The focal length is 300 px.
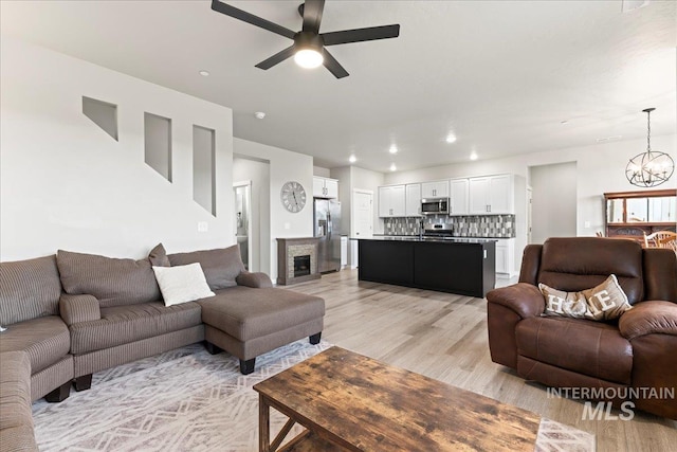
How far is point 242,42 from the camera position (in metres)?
2.65

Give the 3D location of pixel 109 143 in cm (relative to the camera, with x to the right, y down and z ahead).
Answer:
(-243, -88, 319)

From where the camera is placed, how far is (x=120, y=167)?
10.6ft

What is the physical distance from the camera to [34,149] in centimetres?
275

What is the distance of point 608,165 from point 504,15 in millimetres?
5603

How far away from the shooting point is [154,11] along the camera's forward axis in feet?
7.41

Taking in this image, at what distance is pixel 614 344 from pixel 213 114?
15.2 feet

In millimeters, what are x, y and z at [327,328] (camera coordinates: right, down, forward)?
(-130, 1201, 3510)

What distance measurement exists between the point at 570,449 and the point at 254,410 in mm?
1847

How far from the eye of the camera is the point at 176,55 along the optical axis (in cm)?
287

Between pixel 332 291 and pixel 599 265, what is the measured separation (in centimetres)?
379

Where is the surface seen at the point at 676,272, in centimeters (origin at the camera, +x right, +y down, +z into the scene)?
(254, 35, 225)

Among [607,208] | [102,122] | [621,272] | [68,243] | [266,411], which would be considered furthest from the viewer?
[607,208]

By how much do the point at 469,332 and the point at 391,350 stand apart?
1.05 metres

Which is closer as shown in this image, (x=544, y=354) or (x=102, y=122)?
(x=544, y=354)

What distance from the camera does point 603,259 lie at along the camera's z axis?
100 inches

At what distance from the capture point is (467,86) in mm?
3467

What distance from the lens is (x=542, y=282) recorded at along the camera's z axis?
272 centimetres

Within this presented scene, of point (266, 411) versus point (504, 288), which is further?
point (504, 288)

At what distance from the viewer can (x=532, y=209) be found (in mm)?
7938

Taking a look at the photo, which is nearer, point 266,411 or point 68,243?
point 266,411

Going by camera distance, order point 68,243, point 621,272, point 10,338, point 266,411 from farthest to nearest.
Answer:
point 68,243 → point 621,272 → point 10,338 → point 266,411

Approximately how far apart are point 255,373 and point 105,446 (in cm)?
102
